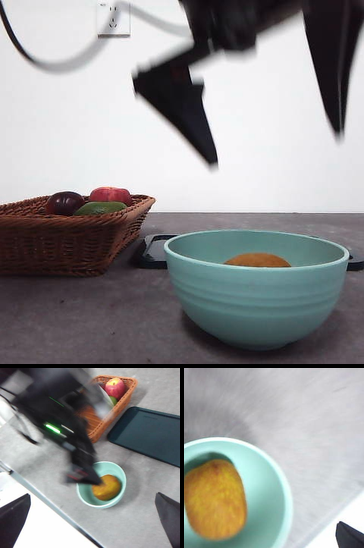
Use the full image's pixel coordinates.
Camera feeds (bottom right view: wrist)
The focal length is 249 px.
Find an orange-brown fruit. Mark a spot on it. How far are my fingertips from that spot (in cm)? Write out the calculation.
Where the fingertips would meet: at (246, 529), depth ~ 12.3 cm
Orange-brown fruit: at (214, 499), depth ~ 20.4 cm
Forward = object depth - fingertip depth = 20.4 - 12.3 = 8.1 cm
Right of the fingertips ~ -2.6 cm
Down from the fingertips ~ -0.5 cm
Distance = sqrt(forward**2 + right**2 + down**2) = sqrt(8.1**2 + (-2.6)**2 + (-0.5)**2) = 8.5 cm
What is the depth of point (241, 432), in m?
0.245
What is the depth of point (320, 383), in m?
0.252
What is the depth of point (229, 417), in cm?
24.0
